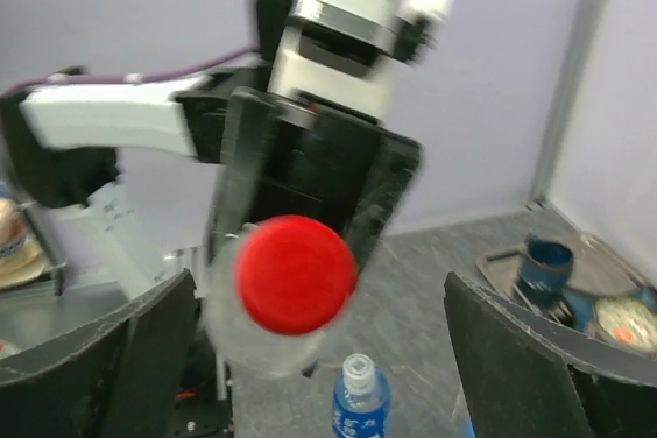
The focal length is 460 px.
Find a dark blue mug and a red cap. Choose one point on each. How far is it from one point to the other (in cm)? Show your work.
Dark blue mug: at (545, 265), depth ≈ 75.2 cm
Red cap: at (297, 273), depth ≈ 11.3 cm
Difference across the image ≈ 37.7 cm
Depth difference = 75.2 - 11.3 = 63.9 cm
Total distance = sqrt(difference across the image^2 + depth difference^2) = sqrt(37.7^2 + 63.9^2) = 74.2 cm
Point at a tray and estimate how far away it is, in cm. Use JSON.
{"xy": [602, 273], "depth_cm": 80.7}
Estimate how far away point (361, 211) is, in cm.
23.2
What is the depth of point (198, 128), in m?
0.340
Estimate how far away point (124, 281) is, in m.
0.541
